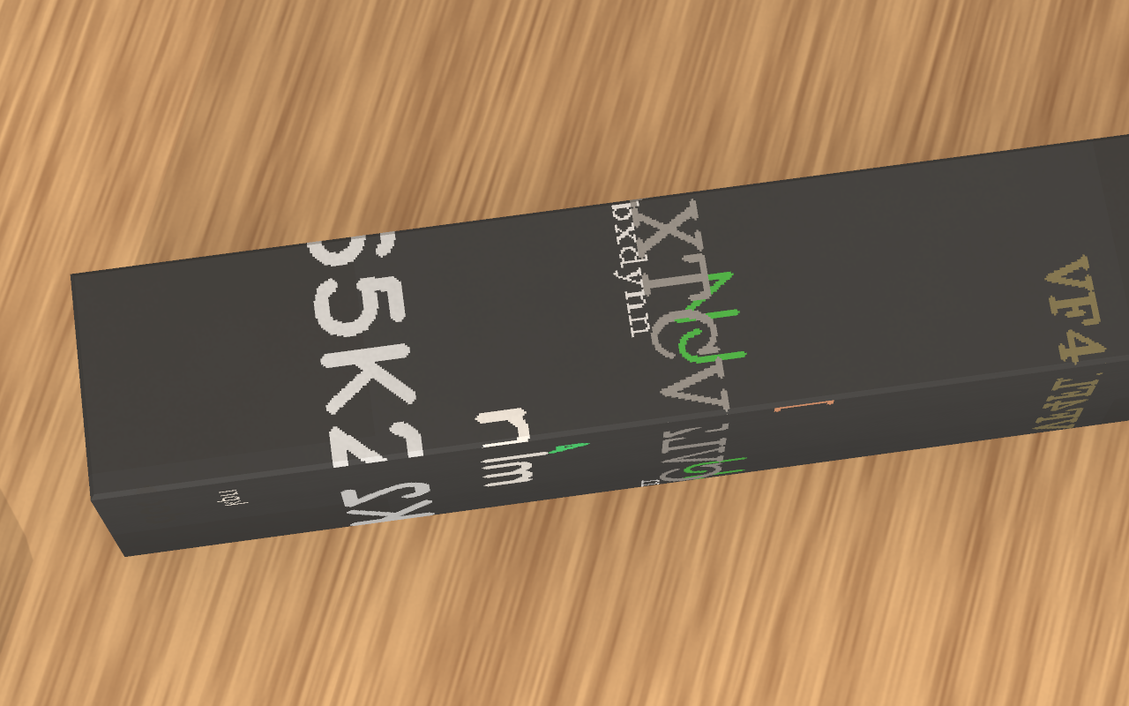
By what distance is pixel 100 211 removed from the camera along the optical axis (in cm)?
55.9

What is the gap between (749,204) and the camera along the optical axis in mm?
515

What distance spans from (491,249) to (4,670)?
0.392 ft

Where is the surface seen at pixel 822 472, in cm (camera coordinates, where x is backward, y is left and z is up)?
(-54.2, -4.8, -2.2)

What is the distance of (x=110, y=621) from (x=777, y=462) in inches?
4.99

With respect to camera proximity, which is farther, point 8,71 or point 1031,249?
point 8,71

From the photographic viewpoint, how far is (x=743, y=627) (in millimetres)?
533

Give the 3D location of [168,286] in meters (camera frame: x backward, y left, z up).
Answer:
(-0.511, 0.070, 0.012)

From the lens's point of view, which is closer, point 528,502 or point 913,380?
point 913,380

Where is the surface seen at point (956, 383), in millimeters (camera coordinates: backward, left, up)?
(-505, -69, -5)

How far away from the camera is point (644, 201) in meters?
0.516

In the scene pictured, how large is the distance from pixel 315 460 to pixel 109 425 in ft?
0.120

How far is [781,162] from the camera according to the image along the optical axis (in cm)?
56.2

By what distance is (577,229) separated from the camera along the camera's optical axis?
51.4 cm

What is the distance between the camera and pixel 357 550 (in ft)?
1.764

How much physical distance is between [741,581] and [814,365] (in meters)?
0.051

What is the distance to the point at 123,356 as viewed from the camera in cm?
50.7

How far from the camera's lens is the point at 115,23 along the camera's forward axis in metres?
0.572

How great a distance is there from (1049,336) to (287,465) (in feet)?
0.443

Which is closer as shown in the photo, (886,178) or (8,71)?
(886,178)

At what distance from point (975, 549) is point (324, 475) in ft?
0.405
